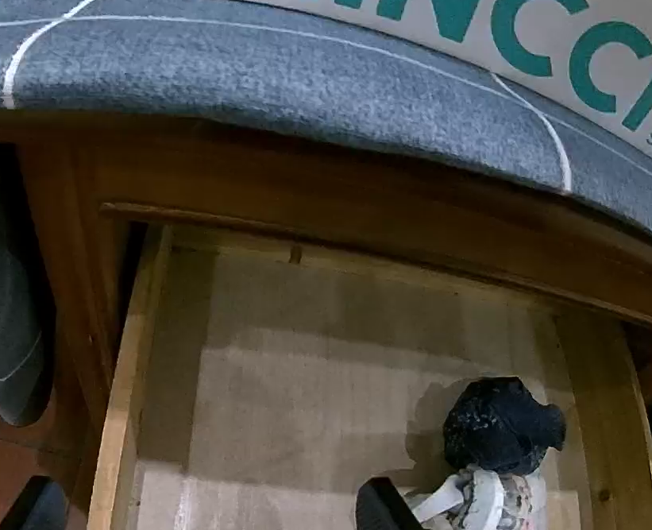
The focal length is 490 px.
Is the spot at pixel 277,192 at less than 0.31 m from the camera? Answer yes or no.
Yes.
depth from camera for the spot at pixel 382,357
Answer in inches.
The depth is 13.1 in.
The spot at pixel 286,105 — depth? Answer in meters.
Depth: 0.094 m.
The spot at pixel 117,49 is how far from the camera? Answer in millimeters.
Its depth is about 87 mm.
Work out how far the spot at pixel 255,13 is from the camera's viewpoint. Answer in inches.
Somewhere near 4.9 in.
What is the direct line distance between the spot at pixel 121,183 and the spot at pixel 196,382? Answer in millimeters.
Best guess: 153 mm.
